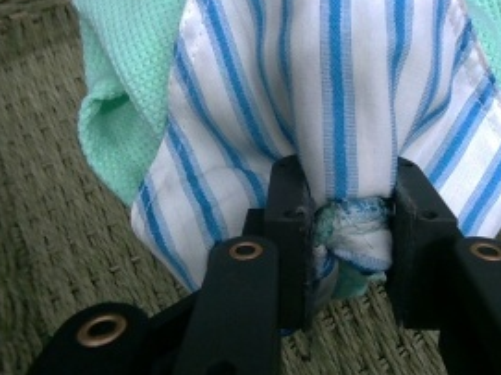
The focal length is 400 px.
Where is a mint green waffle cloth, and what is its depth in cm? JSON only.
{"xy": [128, 10], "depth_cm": 12.3}
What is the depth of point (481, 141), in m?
0.11
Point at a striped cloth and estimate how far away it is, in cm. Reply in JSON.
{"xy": [329, 71], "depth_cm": 8.6}
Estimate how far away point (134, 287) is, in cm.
20.7
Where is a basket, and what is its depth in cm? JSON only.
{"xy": [30, 252], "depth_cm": 21.3}
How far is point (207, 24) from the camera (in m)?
0.11
